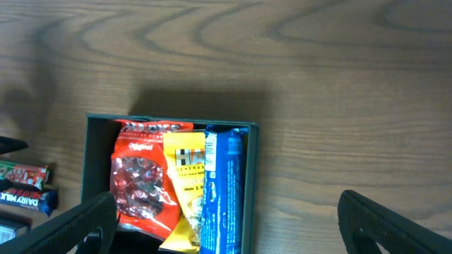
In this view, are the fingertips located to the left of the small box at (102, 130)? Answer in JSON.
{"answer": false}
Does the yellow packet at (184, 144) show up to the left of the hand in the frame? Answer in JSON.
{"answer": true}
In camera-relative terms, what left/right, up/down and forward/back movement carries the blue wrapper at (223, 189) to the position of the small box at (102, 130)? I need it in cm. Roughly is fine. Count left and down and forward as positive. Answer in JSON.
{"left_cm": 15, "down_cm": -6, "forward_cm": 5}
To bring the blue wrapper over to the yellow packet, does the robot need to move it down or up in the image? Answer in JSON.
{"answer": "up"}
